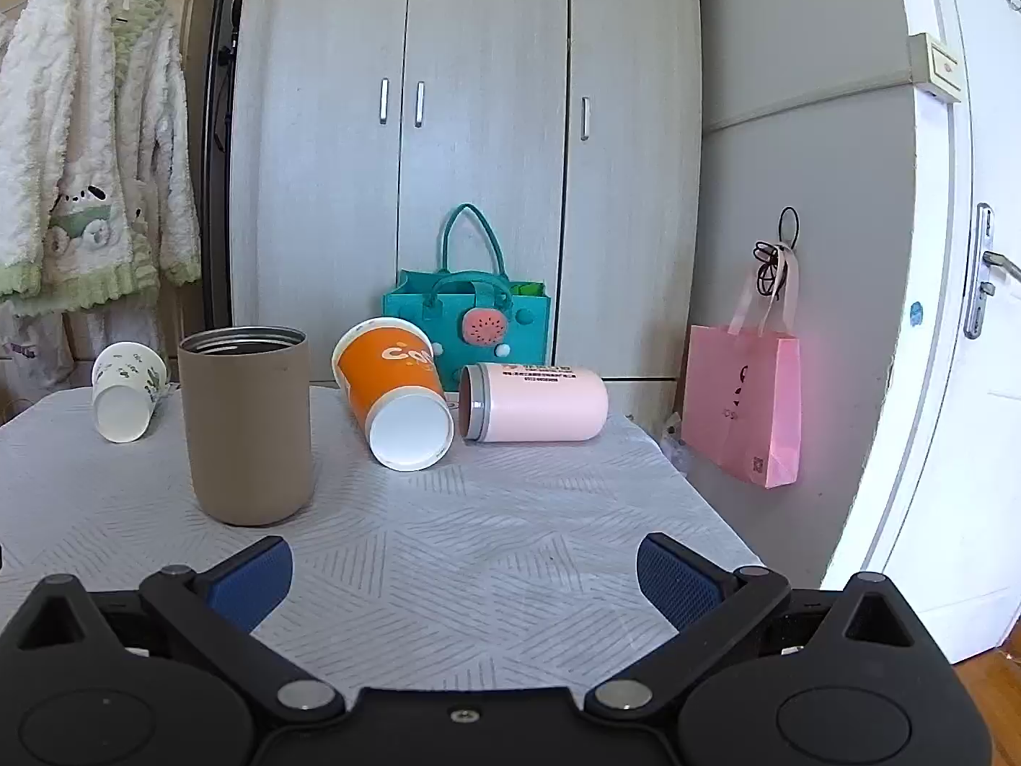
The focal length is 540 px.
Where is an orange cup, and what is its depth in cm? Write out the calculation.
Pixel: (382, 363)
Endpoints: (354, 415), (437, 373)
Span in pixels = sqrt((437 - 354)^2 + (415 - 373)^2) = 93 px
Physical span ≈ 6.8 cm
Distance = focal length * physical span / span in pixels = 540 * 6.8 / 93 = 39.5 cm
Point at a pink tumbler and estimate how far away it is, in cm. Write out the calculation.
Pixel: (506, 402)
Endpoints: (533, 366), (533, 441)
Span in pixels = 441 - 366 = 75 px
Physical span ≈ 5.9 cm
Distance = focal length * physical span / span in pixels = 540 * 5.9 / 75 = 42.5 cm
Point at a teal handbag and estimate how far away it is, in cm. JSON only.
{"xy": [474, 317], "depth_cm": 91.5}
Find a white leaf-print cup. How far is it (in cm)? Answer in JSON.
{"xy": [130, 376], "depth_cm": 37.4}
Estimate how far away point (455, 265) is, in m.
1.086
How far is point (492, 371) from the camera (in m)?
0.405
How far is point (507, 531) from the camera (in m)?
0.307
